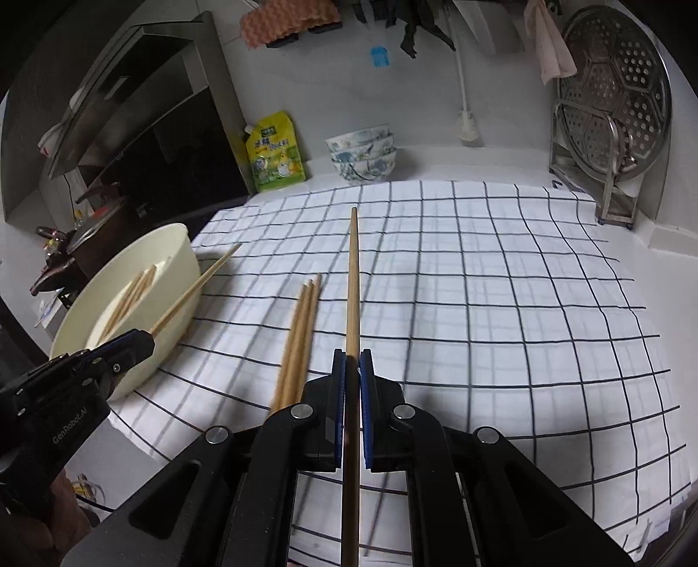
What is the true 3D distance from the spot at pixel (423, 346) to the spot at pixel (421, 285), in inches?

2.7 inches

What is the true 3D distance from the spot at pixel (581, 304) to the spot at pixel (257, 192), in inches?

25.5 inches

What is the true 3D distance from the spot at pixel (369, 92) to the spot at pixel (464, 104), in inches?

7.3 inches

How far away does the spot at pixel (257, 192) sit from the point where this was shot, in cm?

59.6 centimetres

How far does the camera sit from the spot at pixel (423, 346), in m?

0.199 metres

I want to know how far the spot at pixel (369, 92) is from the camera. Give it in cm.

43.3 centimetres

